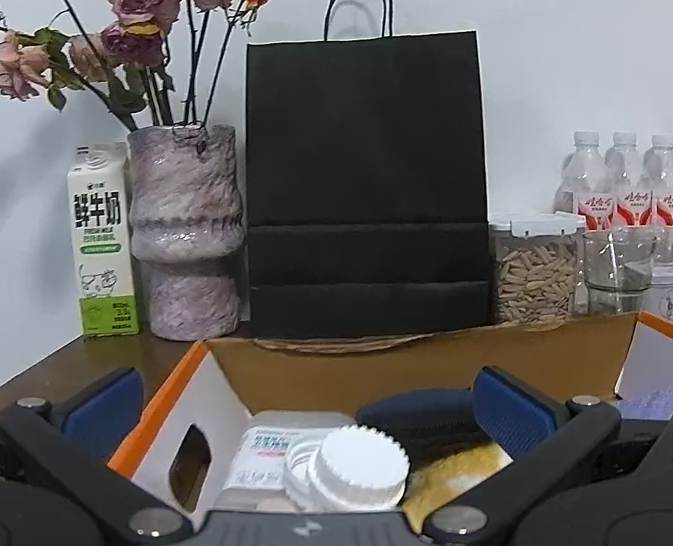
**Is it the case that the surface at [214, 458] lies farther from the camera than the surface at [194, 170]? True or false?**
False

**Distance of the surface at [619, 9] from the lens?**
0.584m

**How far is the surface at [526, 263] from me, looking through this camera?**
0.546m

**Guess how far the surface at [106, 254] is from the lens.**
0.583m

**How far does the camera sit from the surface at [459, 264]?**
0.544m

